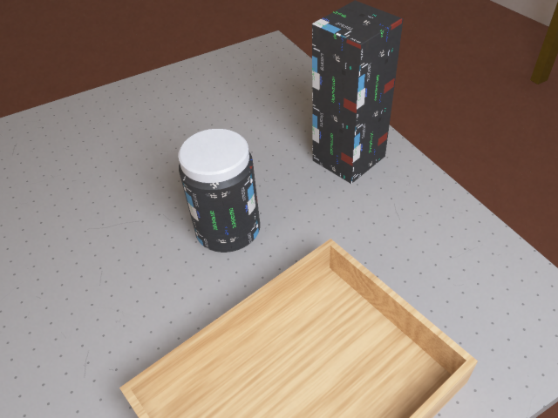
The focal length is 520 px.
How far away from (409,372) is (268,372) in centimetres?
13.5

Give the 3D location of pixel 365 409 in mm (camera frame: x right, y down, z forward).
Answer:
(79, 183, 469)

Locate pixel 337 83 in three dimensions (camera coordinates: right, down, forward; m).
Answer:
(0.066, -0.142, 0.583)

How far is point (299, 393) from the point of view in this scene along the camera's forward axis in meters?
0.484

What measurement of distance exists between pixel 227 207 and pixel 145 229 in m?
0.145

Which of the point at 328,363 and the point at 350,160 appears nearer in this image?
the point at 328,363

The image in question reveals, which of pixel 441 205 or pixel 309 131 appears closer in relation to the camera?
pixel 441 205

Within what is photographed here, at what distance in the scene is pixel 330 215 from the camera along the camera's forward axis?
63.7cm

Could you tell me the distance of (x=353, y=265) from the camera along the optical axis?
531 millimetres

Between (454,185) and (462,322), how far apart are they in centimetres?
20.2

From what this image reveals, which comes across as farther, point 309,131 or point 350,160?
point 309,131

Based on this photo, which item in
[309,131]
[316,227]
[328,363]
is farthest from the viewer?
[309,131]

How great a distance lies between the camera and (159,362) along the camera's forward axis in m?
0.469

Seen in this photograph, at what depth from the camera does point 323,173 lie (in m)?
0.688

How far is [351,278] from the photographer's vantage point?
549mm

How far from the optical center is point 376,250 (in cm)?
59.7

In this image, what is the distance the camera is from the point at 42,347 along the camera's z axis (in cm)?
53.5

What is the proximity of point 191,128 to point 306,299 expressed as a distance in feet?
1.126

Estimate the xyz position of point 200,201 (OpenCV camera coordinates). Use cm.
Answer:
(-8.2, -0.8, 54.2)

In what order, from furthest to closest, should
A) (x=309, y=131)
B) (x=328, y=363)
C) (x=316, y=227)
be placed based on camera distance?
(x=309, y=131) → (x=316, y=227) → (x=328, y=363)

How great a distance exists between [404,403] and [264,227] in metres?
0.258

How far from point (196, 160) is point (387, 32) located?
0.801 feet

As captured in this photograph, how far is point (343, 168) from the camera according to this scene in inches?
26.14
